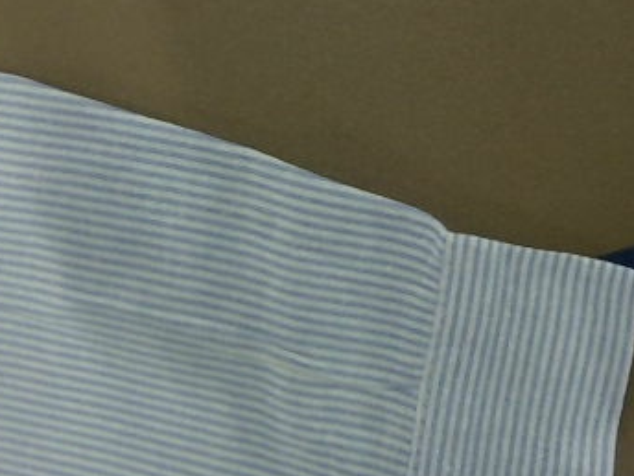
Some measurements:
Depth of the surface at (x=513, y=50) from the viewer?
A. 17.9 centimetres B. 39.1 centimetres C. 8.2 centimetres D. 3.8 centimetres
A. 17.9 centimetres
How far apart are the surface at (x=570, y=312) and the surface at (x=566, y=211) in real space, point to point?
A. 1.1 centimetres B. 0.5 centimetres C. 2.2 centimetres
C. 2.2 centimetres
What distance separates the surface at (x=572, y=181) from the camera?
A. 34.3 centimetres B. 65.2 centimetres C. 18.0 centimetres D. 9.5 centimetres
C. 18.0 centimetres
What's the z-distance of the surface at (x=570, y=312) from the camera?
A. 18.2 centimetres B. 11.8 centimetres
A. 18.2 centimetres
From where this photo was taken, how far away is the surface at (x=566, y=211)?
A. 18.2 centimetres B. 35.1 centimetres
A. 18.2 centimetres
What depth would a depth sensor at the camera report for the surface at (x=120, y=220)?
A. 20.1 centimetres B. 12.4 centimetres
A. 20.1 centimetres
What depth does the camera see the surface at (x=373, y=382) at?
A. 52.9 centimetres B. 19.3 centimetres C. 31.9 centimetres D. 11.7 centimetres
B. 19.3 centimetres
Give the depth of the surface at (x=408, y=56) relative to the camera.
A. 18.4 centimetres B. 38.6 centimetres C. 4.2 centimetres D. 8.8 centimetres
A. 18.4 centimetres
